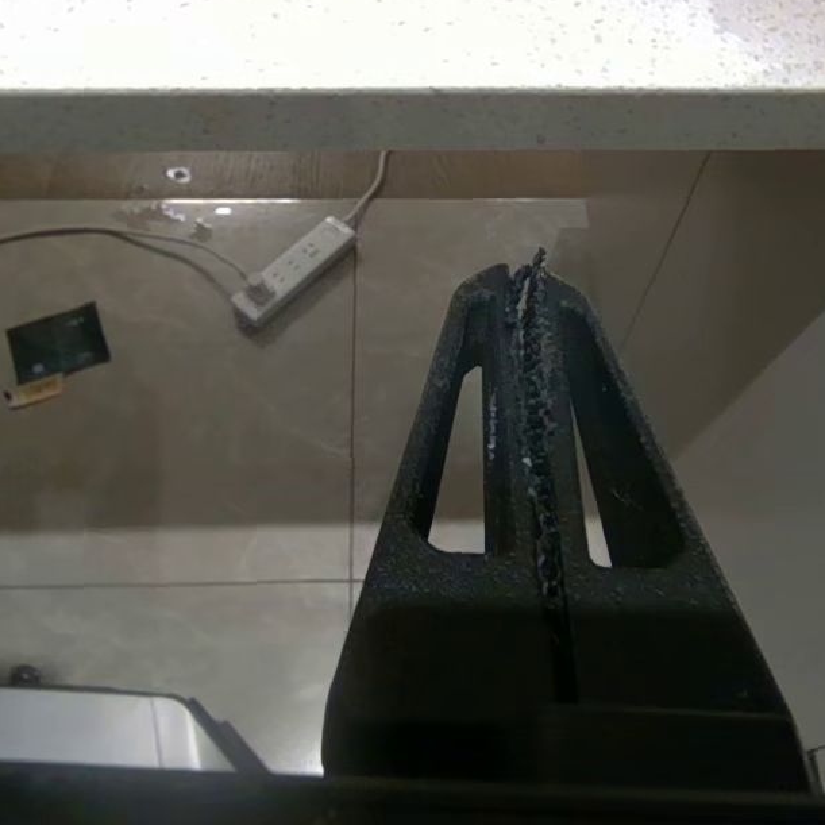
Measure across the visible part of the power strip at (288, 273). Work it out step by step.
Physical size ≈ 22.1 cm
Opposite edges: (237, 317), (346, 224)
Apparent size = √((346 - 237)² + (317 - 224)²) = 143 px
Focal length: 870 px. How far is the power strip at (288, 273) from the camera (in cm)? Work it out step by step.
Distance from the camera = focal length · physical size / apparent size = 870 · 22.1 / 143 = 134.5 cm
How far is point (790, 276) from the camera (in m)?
0.62
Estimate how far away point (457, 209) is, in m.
1.40
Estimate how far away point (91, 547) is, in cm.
109.3
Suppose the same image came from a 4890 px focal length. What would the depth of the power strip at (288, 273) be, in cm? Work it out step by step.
Distance from the camera = focal length · physical size / apparent size = 4890 · 22.1 / 143 = 755.7 cm
